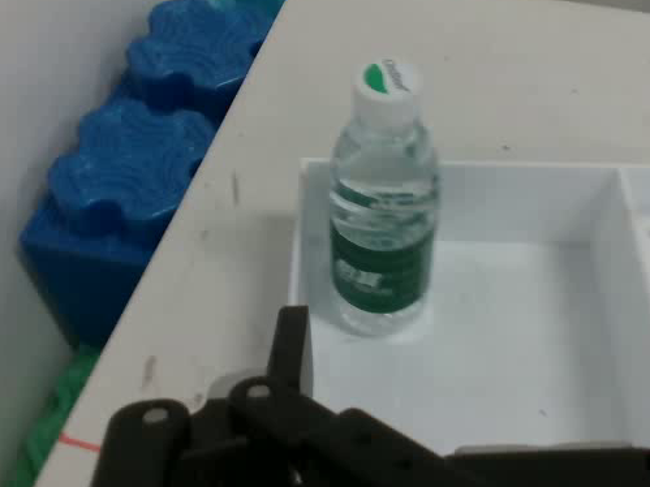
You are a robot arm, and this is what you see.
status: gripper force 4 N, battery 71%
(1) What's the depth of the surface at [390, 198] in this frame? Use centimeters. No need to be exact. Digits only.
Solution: 39
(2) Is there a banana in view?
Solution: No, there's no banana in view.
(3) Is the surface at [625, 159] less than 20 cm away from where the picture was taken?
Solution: No.
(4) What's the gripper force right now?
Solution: The gripper force is 4 N.
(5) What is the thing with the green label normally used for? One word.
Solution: Drinking
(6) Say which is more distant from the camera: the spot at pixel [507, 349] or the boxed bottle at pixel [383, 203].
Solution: spot at pixel [507, 349]
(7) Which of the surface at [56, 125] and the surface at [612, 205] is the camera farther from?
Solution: surface at [56, 125]
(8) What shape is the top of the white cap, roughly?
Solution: The top of the cap is round.
